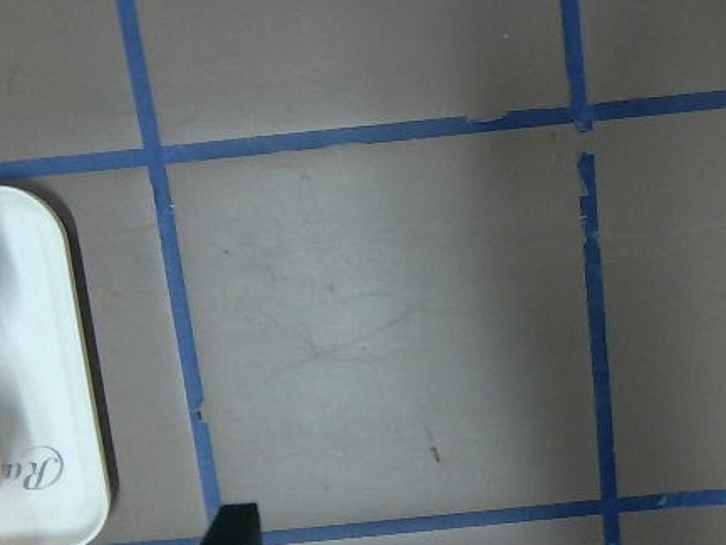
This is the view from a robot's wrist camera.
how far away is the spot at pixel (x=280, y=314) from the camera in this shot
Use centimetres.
approximately 46.6 cm
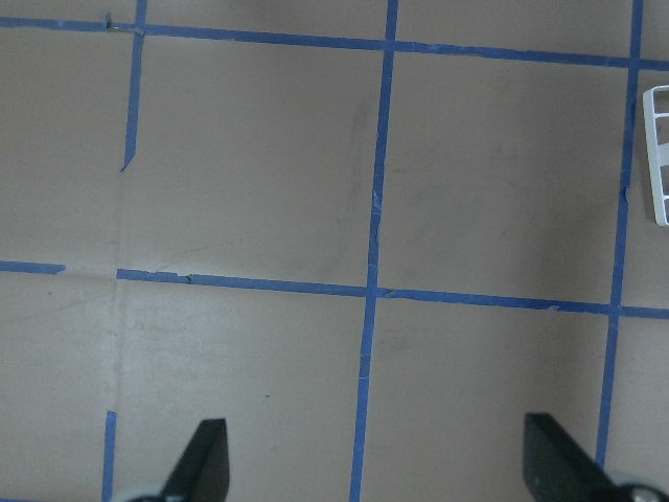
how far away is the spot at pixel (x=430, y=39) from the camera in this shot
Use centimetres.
approximately 47.0 cm
